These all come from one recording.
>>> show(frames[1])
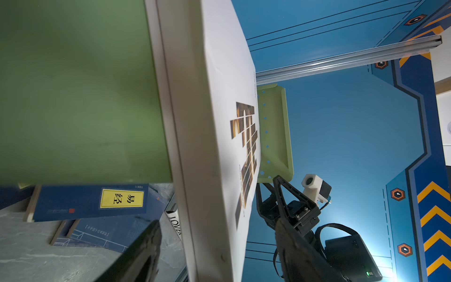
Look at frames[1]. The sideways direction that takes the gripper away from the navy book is right.
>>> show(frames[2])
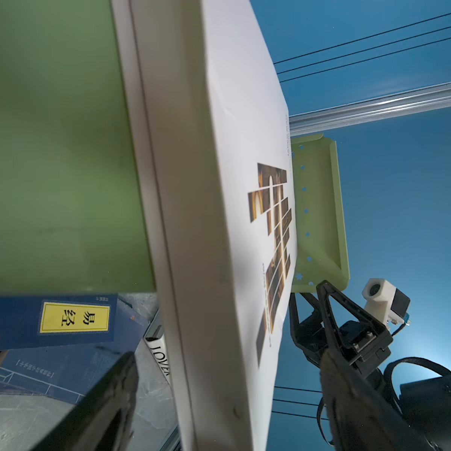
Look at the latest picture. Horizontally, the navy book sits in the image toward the left.
